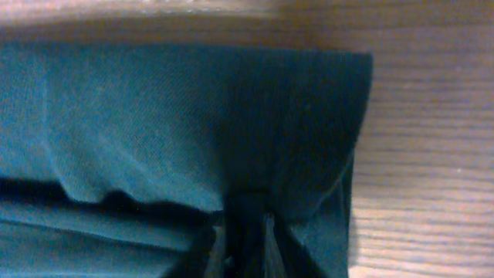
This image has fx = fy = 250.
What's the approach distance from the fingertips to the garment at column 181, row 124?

0.6 centimeters.

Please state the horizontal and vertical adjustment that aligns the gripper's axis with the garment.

2.1 centimeters left, then 4.0 centimeters up.

